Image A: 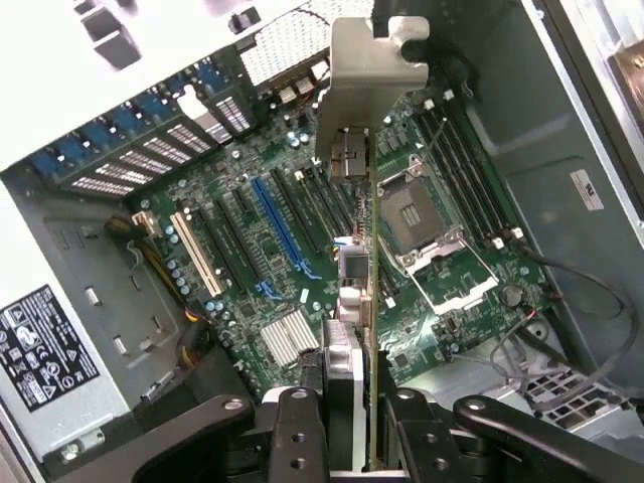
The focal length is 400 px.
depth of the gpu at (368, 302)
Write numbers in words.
Five inches.
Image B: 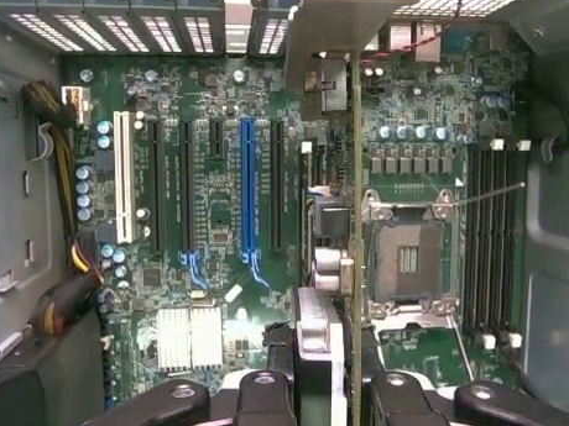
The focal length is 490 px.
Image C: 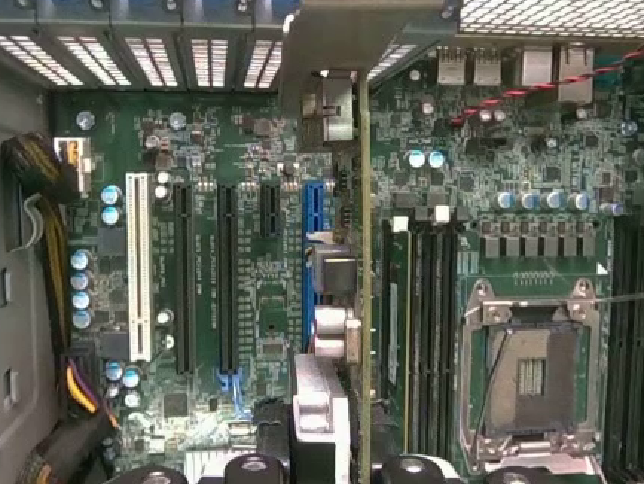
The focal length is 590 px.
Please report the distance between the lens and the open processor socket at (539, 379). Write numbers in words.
Twelve inches.
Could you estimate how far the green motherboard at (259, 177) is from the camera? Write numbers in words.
Eleven inches.
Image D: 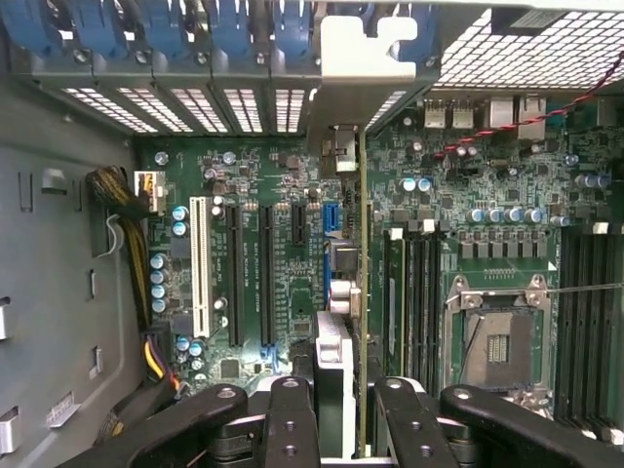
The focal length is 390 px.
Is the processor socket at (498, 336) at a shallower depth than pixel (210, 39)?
No.
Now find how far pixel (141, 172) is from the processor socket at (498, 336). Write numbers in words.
Ten inches.
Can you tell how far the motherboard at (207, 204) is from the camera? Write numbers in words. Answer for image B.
Thirteen inches.
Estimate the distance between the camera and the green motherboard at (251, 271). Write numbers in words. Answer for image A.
Fifteen inches.
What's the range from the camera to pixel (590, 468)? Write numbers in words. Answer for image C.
Twelve inches.
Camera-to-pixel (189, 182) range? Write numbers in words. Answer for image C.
Eleven inches.
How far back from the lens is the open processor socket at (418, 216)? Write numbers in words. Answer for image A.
Fifteen inches.
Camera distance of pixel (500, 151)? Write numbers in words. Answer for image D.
Ten inches.
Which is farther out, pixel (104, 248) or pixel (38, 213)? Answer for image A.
Pixel (104, 248).
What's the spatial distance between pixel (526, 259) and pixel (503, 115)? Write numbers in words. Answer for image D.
Four inches.
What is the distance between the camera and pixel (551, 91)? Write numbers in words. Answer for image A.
Ten inches.
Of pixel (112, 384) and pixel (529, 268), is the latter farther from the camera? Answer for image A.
Yes.
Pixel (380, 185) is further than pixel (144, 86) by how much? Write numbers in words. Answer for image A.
Six inches.
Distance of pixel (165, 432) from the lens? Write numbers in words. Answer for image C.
Eleven inches.
